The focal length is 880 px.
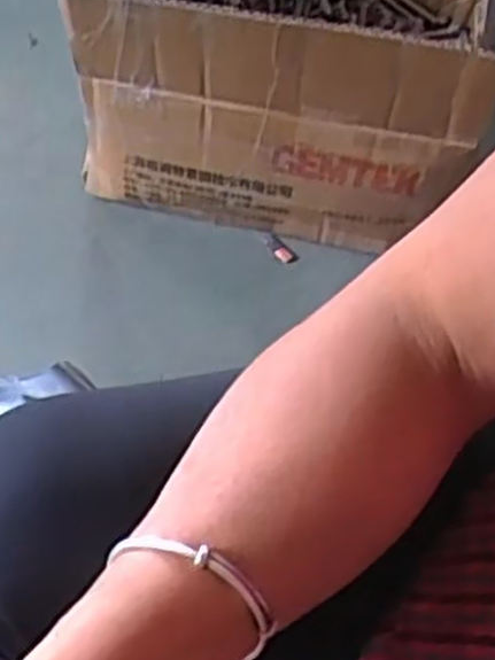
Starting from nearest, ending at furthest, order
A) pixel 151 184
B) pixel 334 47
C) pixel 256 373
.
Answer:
pixel 256 373
pixel 334 47
pixel 151 184

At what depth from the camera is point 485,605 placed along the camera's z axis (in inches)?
14.03

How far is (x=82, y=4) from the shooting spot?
0.638 metres

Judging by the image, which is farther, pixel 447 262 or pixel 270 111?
pixel 270 111

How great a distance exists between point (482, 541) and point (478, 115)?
0.379 m

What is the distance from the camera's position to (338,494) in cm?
32.1

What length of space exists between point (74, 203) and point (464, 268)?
60.8 cm

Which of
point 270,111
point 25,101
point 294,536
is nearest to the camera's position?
point 294,536

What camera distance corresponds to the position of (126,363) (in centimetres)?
81.6

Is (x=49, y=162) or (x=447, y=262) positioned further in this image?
(x=49, y=162)

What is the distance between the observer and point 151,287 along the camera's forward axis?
84.5 cm

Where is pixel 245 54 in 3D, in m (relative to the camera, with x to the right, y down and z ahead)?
(-0.002, -0.204, 0.652)

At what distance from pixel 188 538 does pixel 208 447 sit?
0.040 m

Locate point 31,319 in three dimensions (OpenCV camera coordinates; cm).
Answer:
(-20.3, -1.0, 81.8)

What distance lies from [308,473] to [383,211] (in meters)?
0.502

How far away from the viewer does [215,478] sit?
1.035ft

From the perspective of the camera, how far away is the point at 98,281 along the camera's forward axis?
0.844 meters

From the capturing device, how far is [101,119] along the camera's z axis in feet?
2.472

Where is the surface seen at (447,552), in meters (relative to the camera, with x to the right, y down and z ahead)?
(0.081, 0.090, 0.372)

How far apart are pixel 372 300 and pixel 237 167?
1.492 feet

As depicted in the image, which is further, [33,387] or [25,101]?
[25,101]

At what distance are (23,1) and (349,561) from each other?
35.56 inches

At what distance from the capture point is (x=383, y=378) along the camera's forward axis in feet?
1.090
